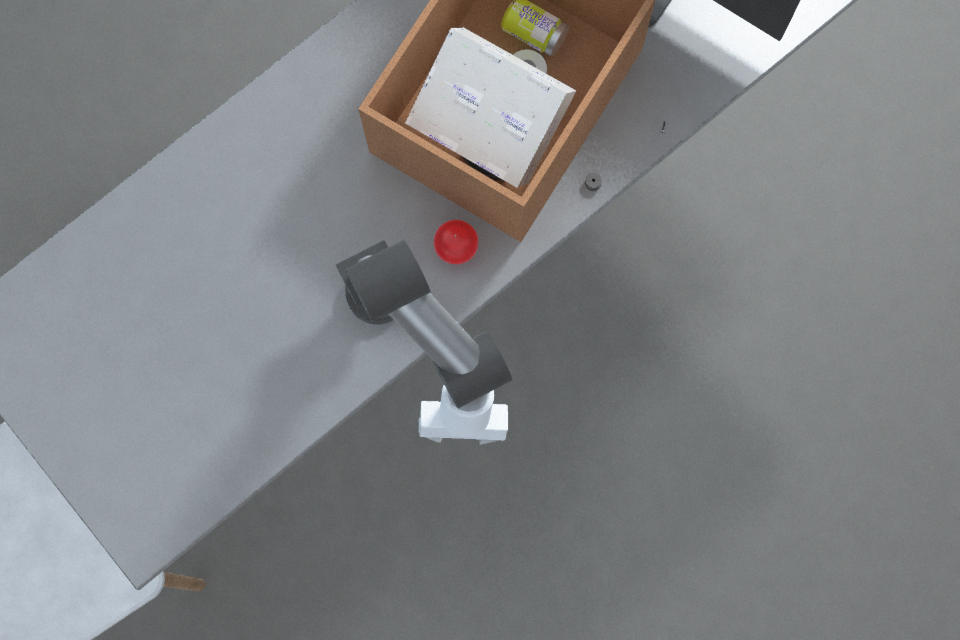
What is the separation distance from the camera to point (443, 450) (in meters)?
3.36

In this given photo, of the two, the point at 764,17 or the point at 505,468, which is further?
the point at 505,468

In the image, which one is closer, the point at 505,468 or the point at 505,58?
the point at 505,58

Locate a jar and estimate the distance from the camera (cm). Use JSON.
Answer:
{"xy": [534, 26], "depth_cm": 256.1}

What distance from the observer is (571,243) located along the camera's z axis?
11.331ft

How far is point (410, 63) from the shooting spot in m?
2.46

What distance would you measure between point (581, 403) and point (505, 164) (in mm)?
1088

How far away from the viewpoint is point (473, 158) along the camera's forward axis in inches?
94.95

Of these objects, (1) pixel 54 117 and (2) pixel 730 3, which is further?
(1) pixel 54 117

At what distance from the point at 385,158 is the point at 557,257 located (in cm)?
95.7

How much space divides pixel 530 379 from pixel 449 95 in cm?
111.3

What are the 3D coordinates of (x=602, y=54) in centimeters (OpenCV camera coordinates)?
(20.9, -45.3, 261.5)

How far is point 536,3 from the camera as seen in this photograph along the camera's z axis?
2634mm

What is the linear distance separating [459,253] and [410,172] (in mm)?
171

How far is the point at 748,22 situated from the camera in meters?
2.55

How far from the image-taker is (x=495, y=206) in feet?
7.99

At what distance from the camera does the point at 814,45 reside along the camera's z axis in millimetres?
3544

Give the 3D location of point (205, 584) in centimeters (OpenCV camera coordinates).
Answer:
(-59.3, 57.1, 330.8)
